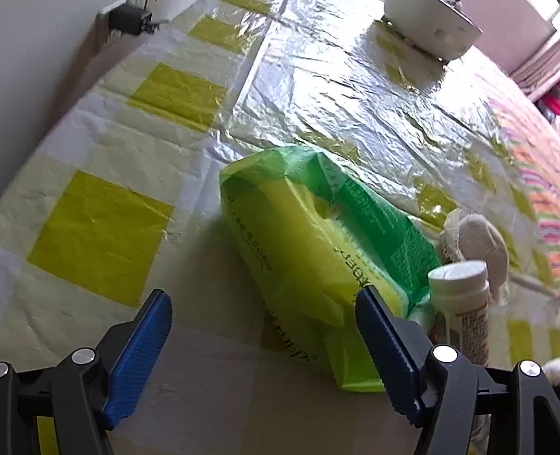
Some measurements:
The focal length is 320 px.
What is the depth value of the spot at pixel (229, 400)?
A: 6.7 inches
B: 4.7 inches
B

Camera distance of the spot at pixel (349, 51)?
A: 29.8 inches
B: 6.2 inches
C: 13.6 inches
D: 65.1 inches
C

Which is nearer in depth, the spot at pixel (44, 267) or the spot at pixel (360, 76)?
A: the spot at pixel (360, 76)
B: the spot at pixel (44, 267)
B

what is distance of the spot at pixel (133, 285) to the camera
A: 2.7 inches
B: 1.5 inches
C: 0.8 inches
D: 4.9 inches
D

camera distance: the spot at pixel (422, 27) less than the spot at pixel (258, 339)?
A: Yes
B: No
B

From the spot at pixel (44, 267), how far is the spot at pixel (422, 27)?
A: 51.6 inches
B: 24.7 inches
B

